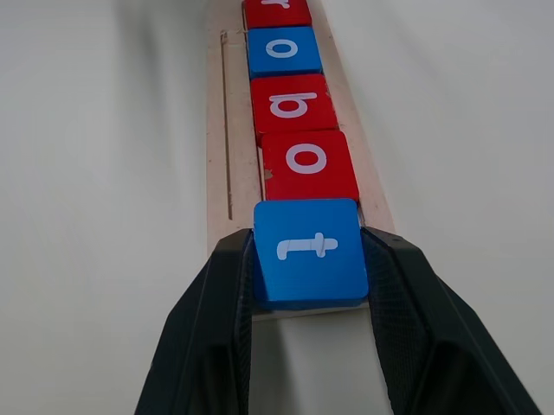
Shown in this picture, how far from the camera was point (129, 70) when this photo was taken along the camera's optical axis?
0.516 ft

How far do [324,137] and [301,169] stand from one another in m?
0.016

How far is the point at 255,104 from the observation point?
13.2cm

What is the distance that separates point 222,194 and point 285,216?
0.031m

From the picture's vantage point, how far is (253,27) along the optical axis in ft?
0.514

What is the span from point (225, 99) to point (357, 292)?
0.308 ft

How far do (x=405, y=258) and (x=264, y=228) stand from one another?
3.8cm

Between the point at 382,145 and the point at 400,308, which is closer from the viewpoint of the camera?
the point at 400,308

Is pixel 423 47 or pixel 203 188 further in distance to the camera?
pixel 423 47

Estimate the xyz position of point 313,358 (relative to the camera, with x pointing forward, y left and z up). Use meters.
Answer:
(0.097, -0.012, -0.043)

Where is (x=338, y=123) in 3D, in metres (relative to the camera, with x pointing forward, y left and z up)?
(0.128, -0.024, 0.032)

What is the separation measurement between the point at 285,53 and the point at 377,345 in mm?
120

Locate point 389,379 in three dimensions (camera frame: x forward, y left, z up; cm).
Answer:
(7.7, -2.6, -3.9)

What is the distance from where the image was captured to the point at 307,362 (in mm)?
96

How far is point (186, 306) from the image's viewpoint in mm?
66

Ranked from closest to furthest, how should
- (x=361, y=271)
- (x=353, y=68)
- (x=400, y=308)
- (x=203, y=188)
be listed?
(x=400, y=308)
(x=361, y=271)
(x=203, y=188)
(x=353, y=68)

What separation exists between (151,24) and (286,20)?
0.071 meters

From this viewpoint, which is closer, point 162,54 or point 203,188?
point 203,188

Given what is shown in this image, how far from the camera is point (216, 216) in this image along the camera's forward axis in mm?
115

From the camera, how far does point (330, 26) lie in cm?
17.2

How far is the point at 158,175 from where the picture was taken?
12.8cm

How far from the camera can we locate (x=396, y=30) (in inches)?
6.85

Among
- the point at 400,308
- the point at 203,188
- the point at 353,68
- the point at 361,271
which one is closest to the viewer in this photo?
the point at 400,308
